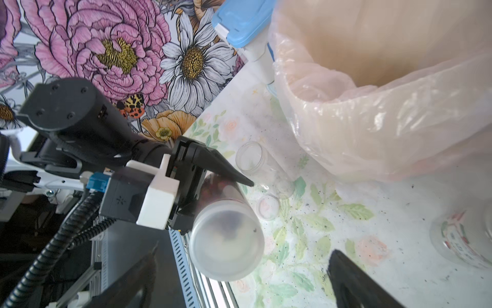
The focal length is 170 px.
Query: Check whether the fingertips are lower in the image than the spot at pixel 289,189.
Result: Yes.
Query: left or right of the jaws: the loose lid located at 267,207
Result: That's right.
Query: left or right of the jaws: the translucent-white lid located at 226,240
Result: That's left.
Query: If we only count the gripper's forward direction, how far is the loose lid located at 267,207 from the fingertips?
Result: 0.268 metres more.
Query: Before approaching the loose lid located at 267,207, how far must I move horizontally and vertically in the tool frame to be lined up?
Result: Move the gripper 0.061 metres to the right and 0.195 metres down.
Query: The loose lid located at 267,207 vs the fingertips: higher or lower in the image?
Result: In the image, the loose lid located at 267,207 appears higher than the fingertips.
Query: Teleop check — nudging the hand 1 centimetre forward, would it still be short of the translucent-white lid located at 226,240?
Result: Yes.
